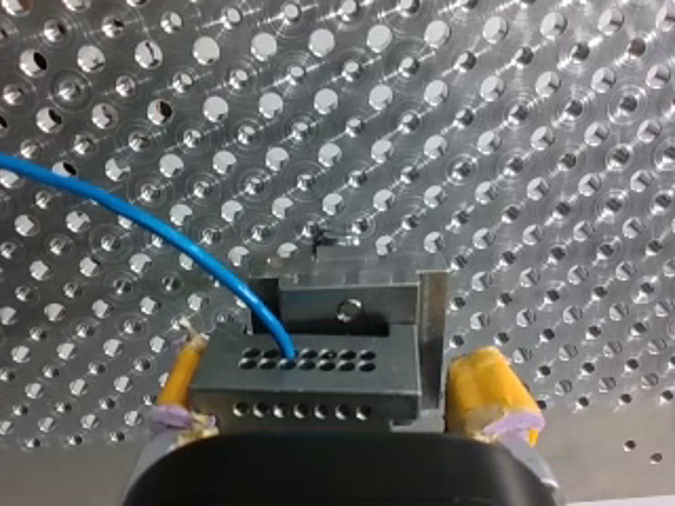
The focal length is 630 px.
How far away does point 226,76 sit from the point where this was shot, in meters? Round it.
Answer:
Approximately 0.23 m
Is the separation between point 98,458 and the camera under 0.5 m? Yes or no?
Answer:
Yes
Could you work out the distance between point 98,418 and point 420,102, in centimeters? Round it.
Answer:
Approximately 20 cm
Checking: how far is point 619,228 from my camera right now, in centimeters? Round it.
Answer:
Approximately 26 cm
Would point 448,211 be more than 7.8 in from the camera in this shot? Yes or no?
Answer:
Yes
